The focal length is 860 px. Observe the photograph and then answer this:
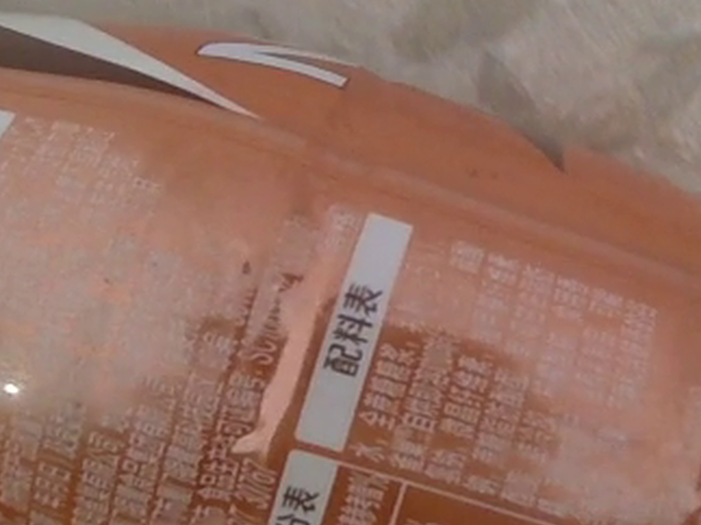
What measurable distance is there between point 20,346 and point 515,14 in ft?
0.22

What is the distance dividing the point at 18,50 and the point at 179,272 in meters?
0.03

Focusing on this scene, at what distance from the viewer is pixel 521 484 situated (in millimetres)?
61

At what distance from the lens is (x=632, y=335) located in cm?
6.4

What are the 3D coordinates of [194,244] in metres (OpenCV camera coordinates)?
(-0.012, -0.001, 0.066)

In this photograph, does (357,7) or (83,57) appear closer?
(83,57)

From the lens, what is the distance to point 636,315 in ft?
0.21

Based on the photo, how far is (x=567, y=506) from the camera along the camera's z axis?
6.1cm

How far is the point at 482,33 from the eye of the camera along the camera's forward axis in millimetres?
104

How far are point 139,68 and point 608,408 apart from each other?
48 mm

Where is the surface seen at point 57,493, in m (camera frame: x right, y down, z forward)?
(-0.022, 0.017, 0.066)

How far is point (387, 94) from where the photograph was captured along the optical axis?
78 mm

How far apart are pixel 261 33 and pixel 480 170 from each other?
0.147ft

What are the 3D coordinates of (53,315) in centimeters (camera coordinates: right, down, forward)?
(-2.2, 0.4, 6.6)

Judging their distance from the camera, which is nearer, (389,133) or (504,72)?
(389,133)

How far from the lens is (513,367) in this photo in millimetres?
62

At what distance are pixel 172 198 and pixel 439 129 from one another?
0.077ft

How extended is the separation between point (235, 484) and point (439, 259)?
22 millimetres

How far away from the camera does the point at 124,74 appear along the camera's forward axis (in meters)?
0.07

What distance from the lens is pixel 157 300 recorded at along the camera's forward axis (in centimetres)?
6.5

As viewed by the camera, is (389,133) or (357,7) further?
(357,7)
